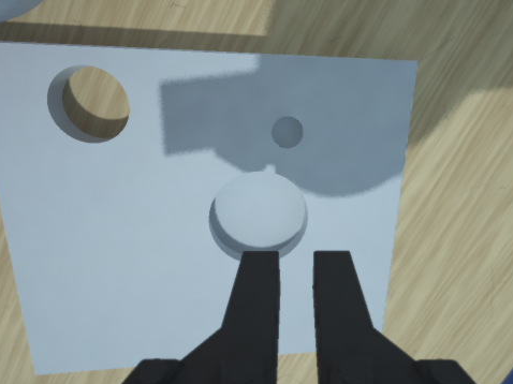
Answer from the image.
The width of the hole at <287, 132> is 1.1 centimeters.
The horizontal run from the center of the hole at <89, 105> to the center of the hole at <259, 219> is 6.4 centimeters.
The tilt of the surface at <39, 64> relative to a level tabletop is 0 deg.
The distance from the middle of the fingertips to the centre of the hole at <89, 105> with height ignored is 6.9 centimeters.
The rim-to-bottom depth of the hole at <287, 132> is 0.4 centimeters.
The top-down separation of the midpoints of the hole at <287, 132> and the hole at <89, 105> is 6.1 centimeters.
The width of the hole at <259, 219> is 3.5 centimeters.
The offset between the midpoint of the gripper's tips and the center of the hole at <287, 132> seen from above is 3.0 centimeters.
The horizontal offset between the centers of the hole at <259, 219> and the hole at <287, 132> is 3.2 centimeters.
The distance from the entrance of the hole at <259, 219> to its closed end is 0.6 centimeters.
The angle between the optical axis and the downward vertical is 18 deg.
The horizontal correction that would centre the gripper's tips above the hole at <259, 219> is 0.7 centimeters.
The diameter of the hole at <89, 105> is 2.3 centimeters.
